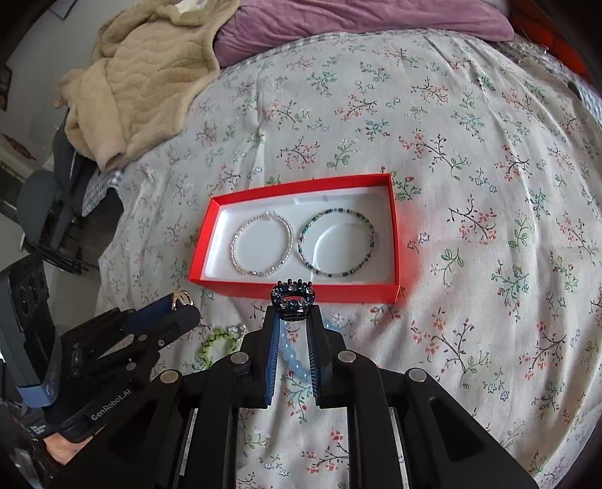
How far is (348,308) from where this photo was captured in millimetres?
197

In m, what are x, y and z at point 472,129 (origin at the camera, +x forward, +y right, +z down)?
(0.188, 0.216, -0.152)

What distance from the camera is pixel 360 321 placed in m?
0.190

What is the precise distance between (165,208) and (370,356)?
0.385 meters

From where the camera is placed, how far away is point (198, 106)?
0.397 m

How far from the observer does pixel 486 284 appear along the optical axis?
0.149m

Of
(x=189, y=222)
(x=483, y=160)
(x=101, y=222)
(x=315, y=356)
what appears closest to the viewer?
(x=315, y=356)

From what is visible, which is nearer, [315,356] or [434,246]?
[315,356]

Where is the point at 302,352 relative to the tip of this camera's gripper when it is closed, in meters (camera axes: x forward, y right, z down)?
(0.069, 0.006, 0.053)

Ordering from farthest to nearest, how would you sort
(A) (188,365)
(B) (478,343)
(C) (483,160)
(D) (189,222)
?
(D) (189,222) > (A) (188,365) > (C) (483,160) > (B) (478,343)

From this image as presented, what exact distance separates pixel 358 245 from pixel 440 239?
82mm

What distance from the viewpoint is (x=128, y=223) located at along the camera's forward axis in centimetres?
45.3

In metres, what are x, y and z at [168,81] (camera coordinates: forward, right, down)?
(0.433, -0.346, -0.477)

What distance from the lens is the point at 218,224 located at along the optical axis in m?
0.235

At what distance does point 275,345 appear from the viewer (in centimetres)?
9.4

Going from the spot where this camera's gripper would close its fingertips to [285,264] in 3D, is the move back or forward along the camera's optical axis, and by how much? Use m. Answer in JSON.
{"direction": "forward", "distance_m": 0.068}

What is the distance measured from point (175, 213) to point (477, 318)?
0.417 meters

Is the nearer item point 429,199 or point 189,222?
point 429,199

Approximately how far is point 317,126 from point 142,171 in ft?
1.546

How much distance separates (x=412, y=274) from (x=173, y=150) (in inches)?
19.44

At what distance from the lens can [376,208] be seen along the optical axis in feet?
0.589

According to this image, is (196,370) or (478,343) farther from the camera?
(196,370)

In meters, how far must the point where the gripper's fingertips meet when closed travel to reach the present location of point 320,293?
0.049

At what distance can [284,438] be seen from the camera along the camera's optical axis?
0.167 m

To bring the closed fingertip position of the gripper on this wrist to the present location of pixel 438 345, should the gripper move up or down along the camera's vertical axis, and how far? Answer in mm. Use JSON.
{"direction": "down", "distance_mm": 37}

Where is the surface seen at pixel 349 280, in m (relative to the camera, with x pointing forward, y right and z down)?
(0.173, 0.042, 0.020)

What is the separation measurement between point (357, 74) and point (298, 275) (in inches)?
12.19
